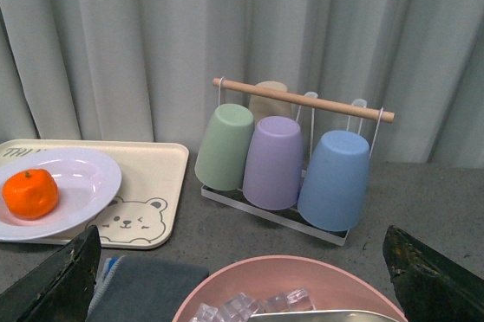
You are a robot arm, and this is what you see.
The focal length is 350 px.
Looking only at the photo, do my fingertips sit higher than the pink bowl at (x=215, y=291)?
Yes.
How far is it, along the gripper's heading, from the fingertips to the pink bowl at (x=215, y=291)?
Roughly 0.13 metres ahead of the tips.
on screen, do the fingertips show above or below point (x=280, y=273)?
The fingertips appear above point (x=280, y=273) in the image.
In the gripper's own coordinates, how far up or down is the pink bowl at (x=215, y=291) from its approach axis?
You'd move 0.19 metres down.
